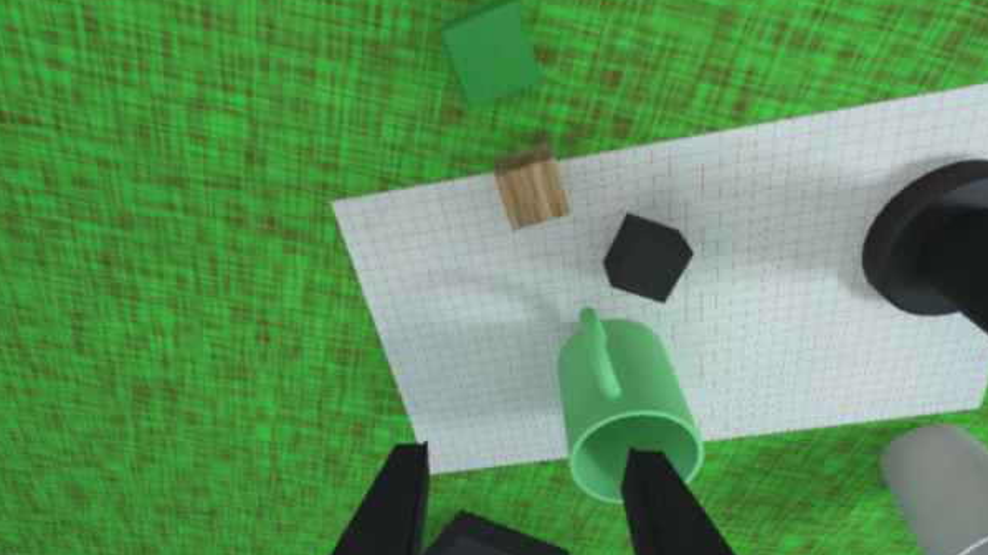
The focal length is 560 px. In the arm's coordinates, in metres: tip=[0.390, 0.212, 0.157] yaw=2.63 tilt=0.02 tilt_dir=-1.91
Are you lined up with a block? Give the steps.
Block: pixel (531, 185)
Spot straight below the gripper: (514, 196)
Offset right in the picture ≈ 0.008 m
Offset up in the picture ≈ 0.006 m
Picture right, in the arm's axes = (cos(yaw), sin(yaw)) = (cos(2.63), sin(2.63)) = (-0.872, 0.490)
Picture up, in the arm's axes = (-sin(yaw), cos(yaw)) = (-0.490, -0.872)
Move = offset right · picture right + offset up · picture up = 0.008 · (-0.872, 0.490) + 0.006 · (-0.490, -0.872) = (-0.010, -0.001) m
Goal = tip + move = (0.390, 0.212) + (-0.010, -0.001) = (0.380, 0.211) m
Distance to move = √((-0.010)² + (-0.001)²) = 0.010 m
Lined up (within 0.02 m)? 0.010 < 0.02, so yes
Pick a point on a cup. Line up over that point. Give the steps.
Cup: pixel (960, 512)
Spot straight below the gripper: (514, 196)
Offset right in the picture ≈ 0.286 m
Offset up in the picture ≈ -0.180 m
Picture right, in the arm's axes = (cos(yaw), sin(yaw)) = (cos(2.63), sin(2.63)) = (-0.872, 0.490)
Picture up, in the arm's axes = (-sin(yaw), cos(yaw)) = (-0.490, -0.872)
Move = offset right · picture right + offset up · picture up = 0.286 · (-0.872, 0.490) + (-0.180) · (-0.490, -0.872) = (-0.161, 0.297) m
Goal = tip + move = (0.390, 0.212) + (-0.161, 0.297) = (0.229, 0.509) m
Distance to move = √((-0.161)² + 0.297²) = 0.338 m
Lined up before moving (within 0.02 m)? 0.338 ≥ 0.02, so no
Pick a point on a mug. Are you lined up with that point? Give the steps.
Mug: pixel (628, 397)
Spot straight below the gripper: (514, 196)
Offset right in the picture ≈ 0.064 m
Offset up in the picture ≈ -0.092 m
Picture right, in the arm's axes = (cos(yaw), sin(yaw)) = (cos(2.63), sin(2.63)) = (-0.872, 0.490)
Picture up, in the arm's axes = (-sin(yaw), cos(yaw)) = (-0.490, -0.872)
Move = offset right · picture right + offset up · picture up = 0.064 · (-0.872, 0.490) + (-0.092) · (-0.490, -0.872) = (-0.011, 0.112) m
Goal = tip + move = (0.390, 0.212) + (-0.011, 0.112) = (0.379, 0.324) m
Distance to move = √((-0.011)² + 0.112²) = 0.113 m
Lined up (within 0.02 m)? 0.113 ≥ 0.02, so no
